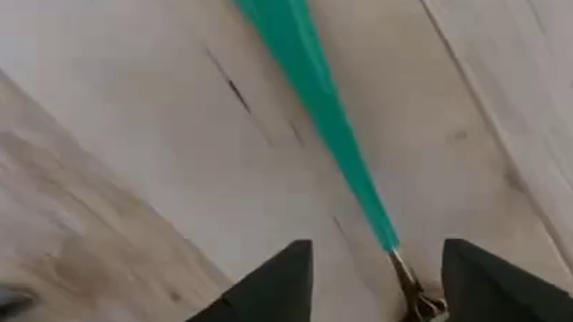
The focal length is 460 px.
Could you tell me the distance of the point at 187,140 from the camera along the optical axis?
12.7 centimetres

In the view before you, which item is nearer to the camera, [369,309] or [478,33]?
[478,33]

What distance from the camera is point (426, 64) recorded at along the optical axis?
0.410 feet

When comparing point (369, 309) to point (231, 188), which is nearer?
point (231, 188)

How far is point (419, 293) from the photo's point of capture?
0.155m

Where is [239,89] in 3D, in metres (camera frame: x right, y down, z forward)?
(-0.012, -0.019, 0.123)

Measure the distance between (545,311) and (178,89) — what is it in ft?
0.316

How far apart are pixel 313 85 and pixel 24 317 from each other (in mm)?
113

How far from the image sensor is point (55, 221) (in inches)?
5.27

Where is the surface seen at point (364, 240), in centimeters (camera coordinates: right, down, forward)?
(2.6, 2.6, 14.7)

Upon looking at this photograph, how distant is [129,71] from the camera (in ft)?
0.388

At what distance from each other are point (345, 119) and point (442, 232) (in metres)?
0.054

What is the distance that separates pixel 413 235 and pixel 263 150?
59 mm

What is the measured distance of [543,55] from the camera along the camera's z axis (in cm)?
12.7

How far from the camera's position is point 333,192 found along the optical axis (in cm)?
13.8

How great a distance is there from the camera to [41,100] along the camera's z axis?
11.9 centimetres
